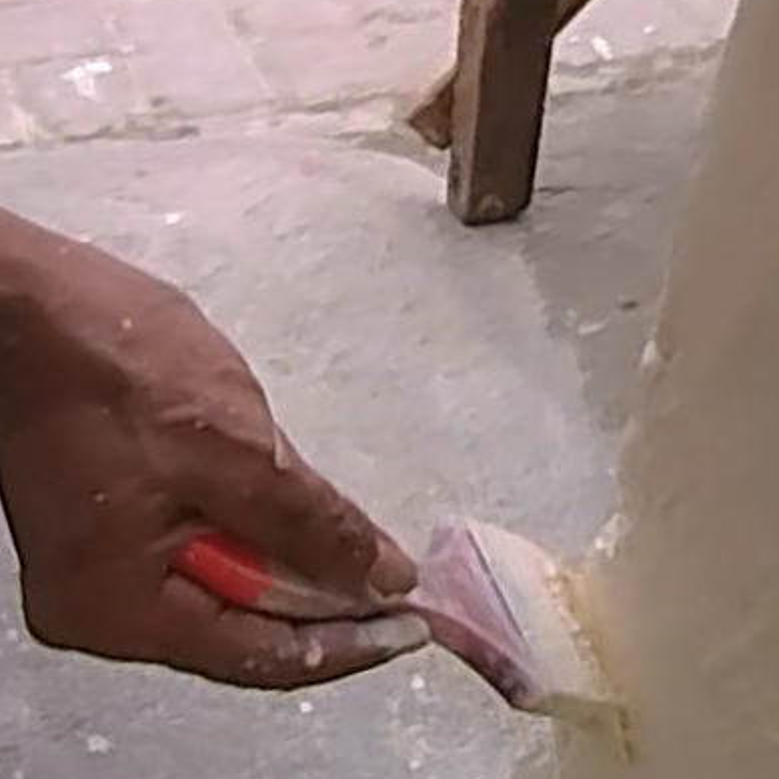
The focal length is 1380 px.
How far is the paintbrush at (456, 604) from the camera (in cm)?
38.5
